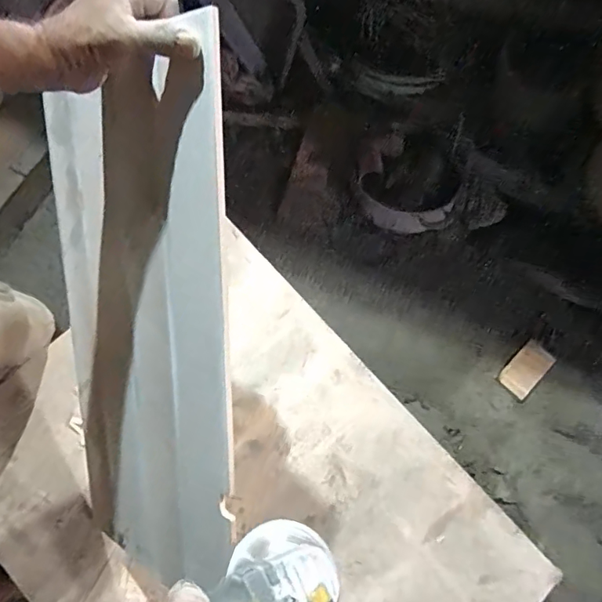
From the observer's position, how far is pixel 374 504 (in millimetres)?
723

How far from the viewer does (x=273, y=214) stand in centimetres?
129.3

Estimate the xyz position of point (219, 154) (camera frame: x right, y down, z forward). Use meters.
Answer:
(-0.063, -0.114, 0.381)

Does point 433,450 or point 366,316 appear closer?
point 433,450

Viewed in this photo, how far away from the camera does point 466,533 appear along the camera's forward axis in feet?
2.391

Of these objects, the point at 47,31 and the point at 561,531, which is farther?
the point at 561,531

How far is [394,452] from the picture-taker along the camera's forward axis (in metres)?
0.749

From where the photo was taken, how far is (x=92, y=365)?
597 mm

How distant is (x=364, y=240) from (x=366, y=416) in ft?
1.899

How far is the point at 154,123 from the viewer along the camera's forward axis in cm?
43.5

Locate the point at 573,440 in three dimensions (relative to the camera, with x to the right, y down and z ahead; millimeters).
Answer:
(589, 302, 1059)

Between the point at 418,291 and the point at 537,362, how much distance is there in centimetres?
31.6

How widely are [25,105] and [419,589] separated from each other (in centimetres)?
129.2

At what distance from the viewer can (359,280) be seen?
1.236 metres

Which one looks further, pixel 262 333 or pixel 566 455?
pixel 566 455

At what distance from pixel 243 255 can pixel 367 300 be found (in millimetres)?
504

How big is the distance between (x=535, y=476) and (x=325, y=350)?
1.822 ft

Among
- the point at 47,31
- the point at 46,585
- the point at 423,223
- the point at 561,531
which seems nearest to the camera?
the point at 47,31

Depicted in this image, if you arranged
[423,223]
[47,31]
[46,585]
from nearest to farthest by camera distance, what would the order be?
[47,31], [46,585], [423,223]

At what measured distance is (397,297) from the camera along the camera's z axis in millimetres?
1204

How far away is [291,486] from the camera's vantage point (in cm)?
73.1

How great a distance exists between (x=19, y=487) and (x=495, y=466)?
2.850 feet

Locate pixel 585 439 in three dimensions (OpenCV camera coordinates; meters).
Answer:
(0.618, 0.301, 1.065)
